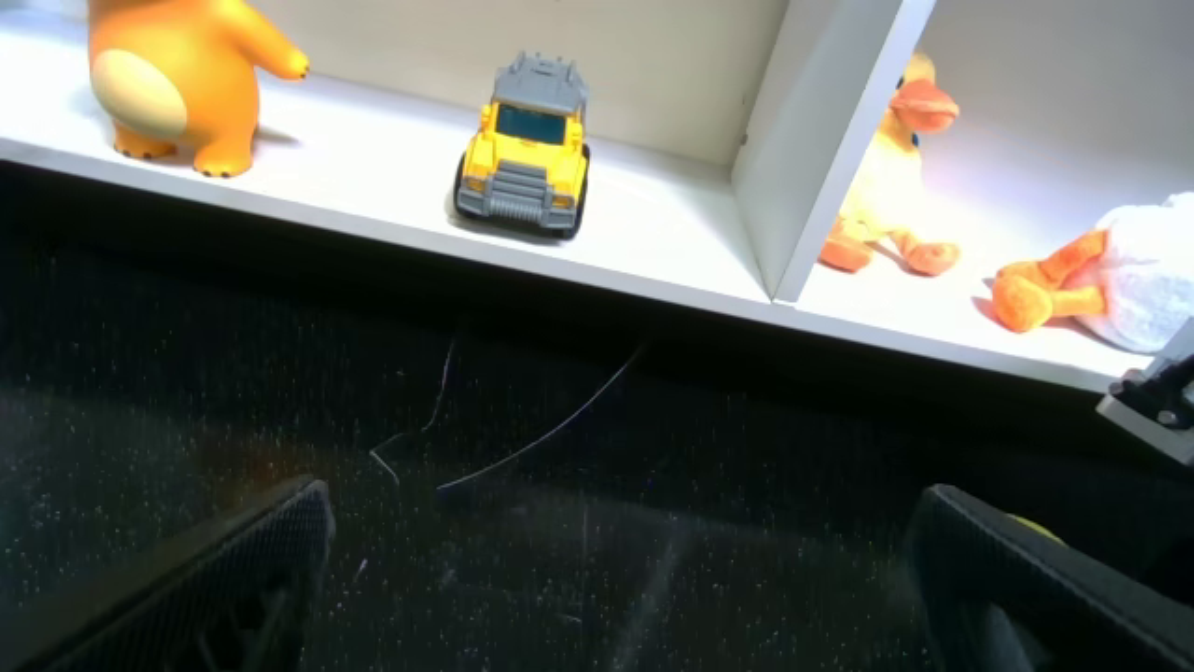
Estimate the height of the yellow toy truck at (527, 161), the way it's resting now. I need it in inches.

I'd say 2.8 inches.

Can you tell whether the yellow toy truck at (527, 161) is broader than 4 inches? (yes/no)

no

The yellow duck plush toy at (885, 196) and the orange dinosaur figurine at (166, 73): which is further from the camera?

The farther one is the yellow duck plush toy.

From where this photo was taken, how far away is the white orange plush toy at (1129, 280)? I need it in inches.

It's roughly 12.5 inches from the lens.

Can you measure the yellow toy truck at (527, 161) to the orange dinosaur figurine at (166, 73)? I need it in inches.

6.1 inches

